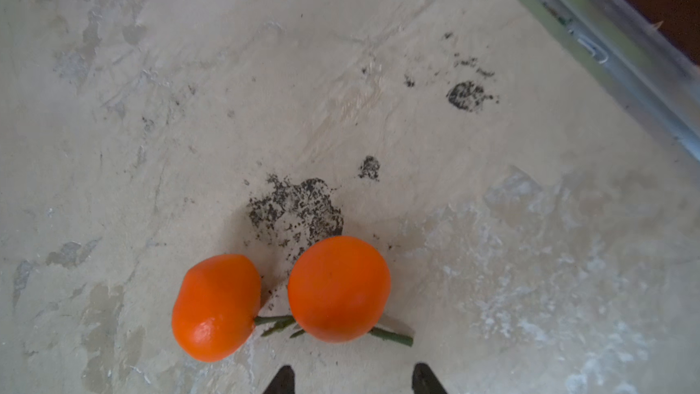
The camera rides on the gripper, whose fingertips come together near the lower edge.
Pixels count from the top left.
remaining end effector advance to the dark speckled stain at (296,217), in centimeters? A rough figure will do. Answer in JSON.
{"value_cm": 7}
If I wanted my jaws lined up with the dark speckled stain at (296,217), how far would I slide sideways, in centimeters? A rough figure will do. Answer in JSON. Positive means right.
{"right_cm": -3}
